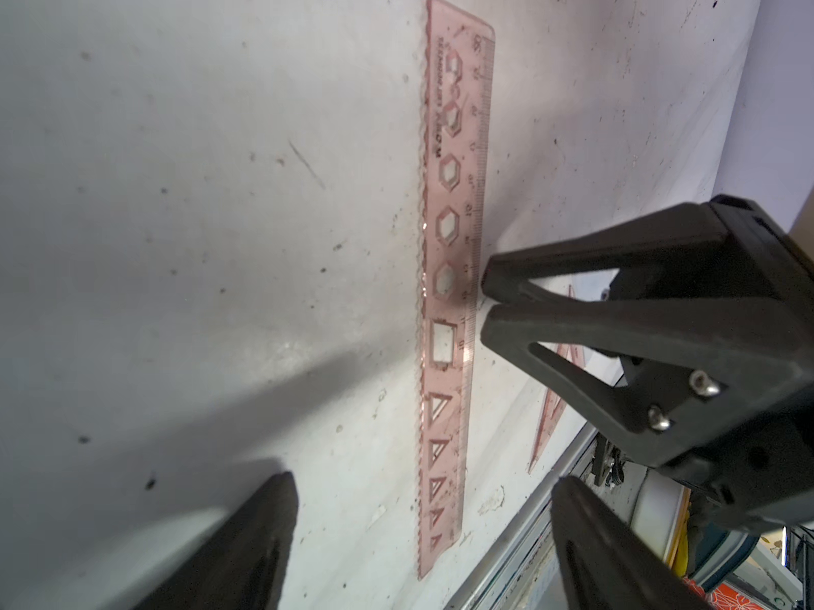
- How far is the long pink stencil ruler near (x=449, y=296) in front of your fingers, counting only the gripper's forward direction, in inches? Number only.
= 2.1
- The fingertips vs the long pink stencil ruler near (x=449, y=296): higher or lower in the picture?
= lower
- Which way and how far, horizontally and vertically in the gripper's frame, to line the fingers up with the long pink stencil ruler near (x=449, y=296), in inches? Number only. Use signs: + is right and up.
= (0.3, 1.2)
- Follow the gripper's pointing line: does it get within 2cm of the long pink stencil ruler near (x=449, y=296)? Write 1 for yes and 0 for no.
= 0
